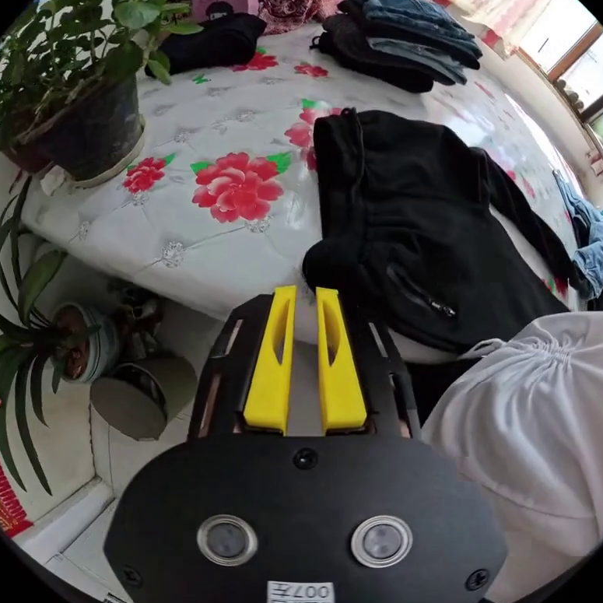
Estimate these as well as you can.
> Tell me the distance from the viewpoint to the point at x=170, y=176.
11.6 inches.
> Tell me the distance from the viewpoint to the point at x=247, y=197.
12.1 inches.
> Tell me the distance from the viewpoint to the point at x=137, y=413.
23.8 inches.
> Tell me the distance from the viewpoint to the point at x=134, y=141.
10.4 inches.
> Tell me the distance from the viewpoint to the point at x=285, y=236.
12.0 inches.
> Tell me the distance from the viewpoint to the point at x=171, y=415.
28.4 inches.
